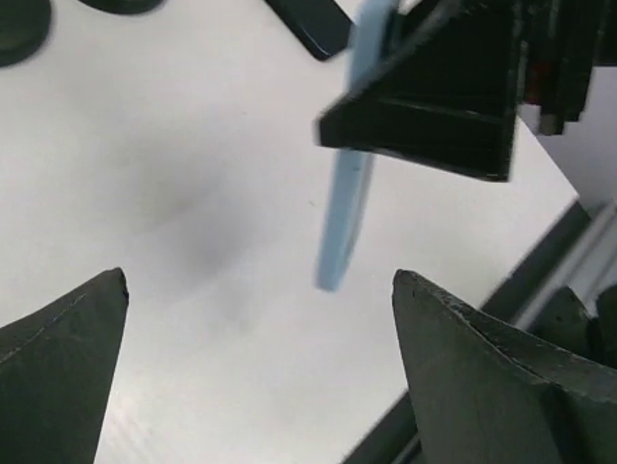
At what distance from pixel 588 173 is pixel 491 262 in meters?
0.276

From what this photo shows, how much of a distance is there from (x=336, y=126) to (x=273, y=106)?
28.0 cm

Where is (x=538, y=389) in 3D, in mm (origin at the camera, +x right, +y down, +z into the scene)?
(30, 21, 74)

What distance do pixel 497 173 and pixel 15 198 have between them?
29.5 centimetres

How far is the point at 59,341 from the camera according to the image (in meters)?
0.100

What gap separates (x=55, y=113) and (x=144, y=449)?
0.241m

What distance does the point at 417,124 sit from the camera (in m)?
0.209

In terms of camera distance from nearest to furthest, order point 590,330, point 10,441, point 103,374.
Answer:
point 10,441 → point 103,374 → point 590,330

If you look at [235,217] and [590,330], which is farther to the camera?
[590,330]

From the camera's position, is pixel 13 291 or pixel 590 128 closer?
pixel 13 291

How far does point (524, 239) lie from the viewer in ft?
1.990

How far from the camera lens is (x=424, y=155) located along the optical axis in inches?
8.45

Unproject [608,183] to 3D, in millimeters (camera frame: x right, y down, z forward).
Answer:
(390, -64, 729)

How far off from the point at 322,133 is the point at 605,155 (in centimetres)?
61.7

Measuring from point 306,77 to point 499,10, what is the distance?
372mm

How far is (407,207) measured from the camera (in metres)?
0.531

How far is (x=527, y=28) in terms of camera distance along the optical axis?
17.2 centimetres

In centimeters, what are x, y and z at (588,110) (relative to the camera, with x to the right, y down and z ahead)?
(35.3, -15.4, 70.1)

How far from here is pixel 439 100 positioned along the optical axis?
201 mm

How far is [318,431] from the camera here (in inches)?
15.35

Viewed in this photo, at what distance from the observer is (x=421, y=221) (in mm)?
532

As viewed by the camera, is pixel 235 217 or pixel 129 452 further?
pixel 235 217

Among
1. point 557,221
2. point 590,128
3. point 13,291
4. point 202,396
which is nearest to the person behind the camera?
point 13,291
